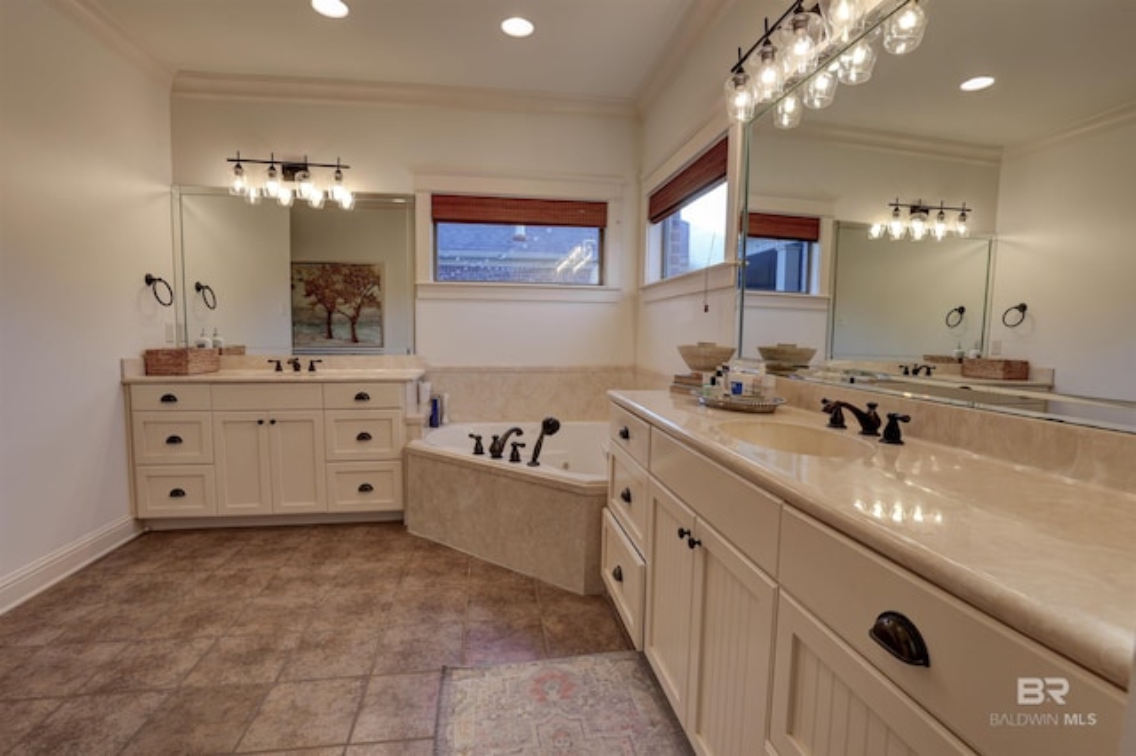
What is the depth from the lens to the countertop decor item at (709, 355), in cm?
199.7
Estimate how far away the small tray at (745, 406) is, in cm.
157.3
